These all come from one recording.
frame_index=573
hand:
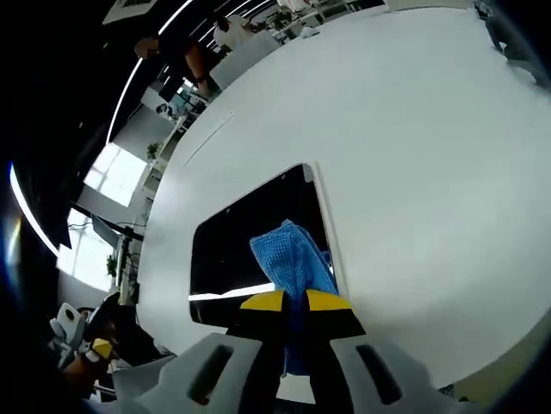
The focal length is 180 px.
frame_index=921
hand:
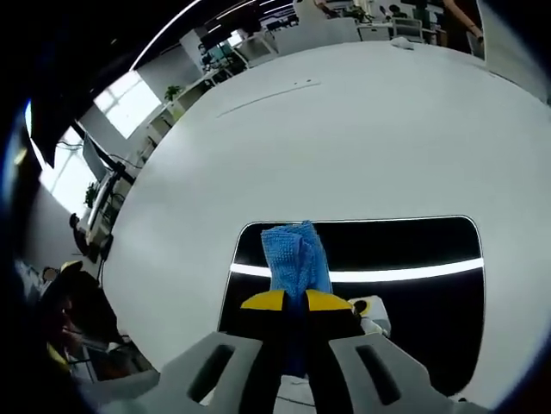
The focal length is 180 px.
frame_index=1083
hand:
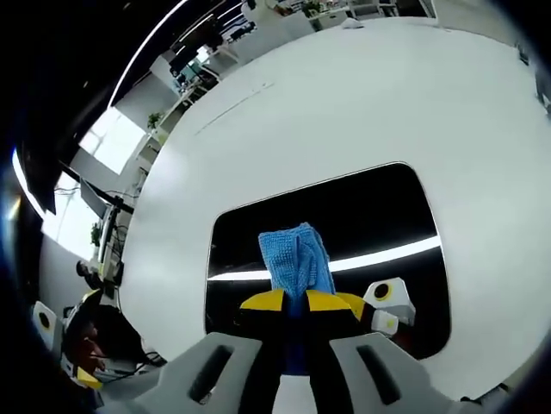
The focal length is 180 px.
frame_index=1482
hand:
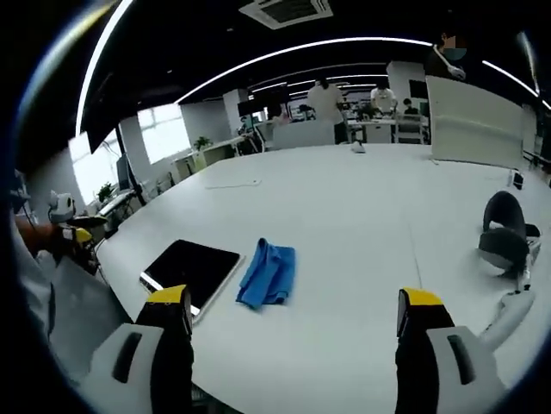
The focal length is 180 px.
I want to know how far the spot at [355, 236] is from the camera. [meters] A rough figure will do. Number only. 0.29
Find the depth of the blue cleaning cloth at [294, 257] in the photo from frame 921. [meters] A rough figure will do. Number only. 0.11
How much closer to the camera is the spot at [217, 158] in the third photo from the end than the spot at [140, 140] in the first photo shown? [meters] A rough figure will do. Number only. 3.45
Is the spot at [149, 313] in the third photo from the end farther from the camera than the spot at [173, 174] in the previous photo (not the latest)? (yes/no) no
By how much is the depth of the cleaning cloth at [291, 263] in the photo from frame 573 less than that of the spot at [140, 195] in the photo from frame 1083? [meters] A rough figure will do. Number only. 0.52
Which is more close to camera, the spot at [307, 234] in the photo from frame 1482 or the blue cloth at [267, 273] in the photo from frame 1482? blue cloth at [267, 273] in the photo from frame 1482
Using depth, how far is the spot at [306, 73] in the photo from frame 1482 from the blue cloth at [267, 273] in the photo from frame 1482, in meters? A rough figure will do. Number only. 6.13
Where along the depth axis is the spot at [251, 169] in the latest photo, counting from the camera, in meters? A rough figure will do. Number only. 0.82
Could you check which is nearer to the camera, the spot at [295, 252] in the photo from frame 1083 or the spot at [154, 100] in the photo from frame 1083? spot at [295, 252] in the photo from frame 1083
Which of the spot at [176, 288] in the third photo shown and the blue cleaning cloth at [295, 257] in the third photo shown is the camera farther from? spot at [176, 288] in the third photo shown
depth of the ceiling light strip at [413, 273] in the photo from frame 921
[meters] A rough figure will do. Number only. 0.10
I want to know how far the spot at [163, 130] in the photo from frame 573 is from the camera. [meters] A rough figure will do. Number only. 4.20
